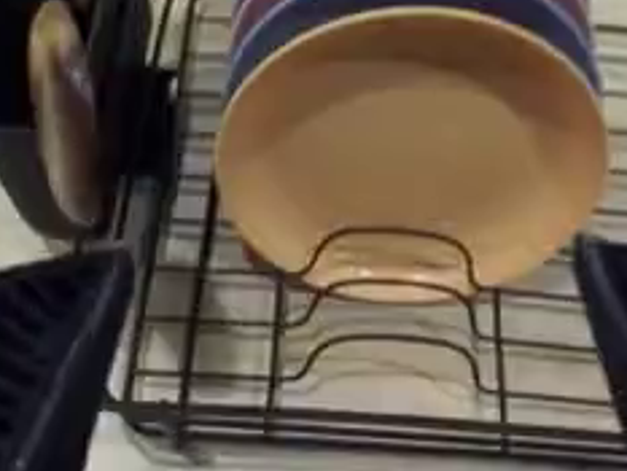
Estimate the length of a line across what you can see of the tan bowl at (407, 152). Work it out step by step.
Actual size ≈ 17.4 cm
Edge pixels: (216, 154), (606, 154)
Apparent size = 606 − 216 = 390 px
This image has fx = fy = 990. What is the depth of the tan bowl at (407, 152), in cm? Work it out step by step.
Depth = focal length × actual size ÷ apparent size = 990 × 17.4 ÷ 390 = 44.2 cm
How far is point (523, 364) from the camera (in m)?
0.499
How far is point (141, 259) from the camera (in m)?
0.506
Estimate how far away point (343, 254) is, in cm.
48.9
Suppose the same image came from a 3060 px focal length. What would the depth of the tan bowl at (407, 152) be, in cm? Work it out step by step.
Depth = focal length × actual size ÷ apparent size = 3060 × 17.4 ÷ 390 = 136.5 cm
